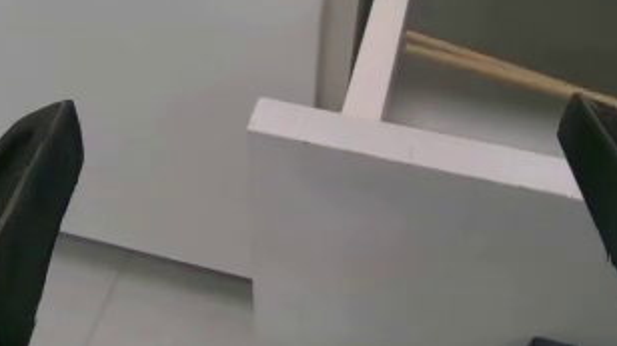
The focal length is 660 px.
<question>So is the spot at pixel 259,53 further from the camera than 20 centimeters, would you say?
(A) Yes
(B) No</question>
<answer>(A)</answer>
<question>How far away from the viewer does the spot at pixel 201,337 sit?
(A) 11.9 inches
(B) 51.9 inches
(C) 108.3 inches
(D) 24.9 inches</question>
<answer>(D)</answer>
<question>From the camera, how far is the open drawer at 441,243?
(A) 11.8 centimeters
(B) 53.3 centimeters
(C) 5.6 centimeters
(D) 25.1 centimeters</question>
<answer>(D)</answer>
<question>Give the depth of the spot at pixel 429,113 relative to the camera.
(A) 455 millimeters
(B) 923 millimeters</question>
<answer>(A)</answer>
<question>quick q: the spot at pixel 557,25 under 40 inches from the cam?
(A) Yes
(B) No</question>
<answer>(A)</answer>
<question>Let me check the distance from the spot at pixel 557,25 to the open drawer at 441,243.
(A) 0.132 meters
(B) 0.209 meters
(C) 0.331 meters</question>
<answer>(C)</answer>
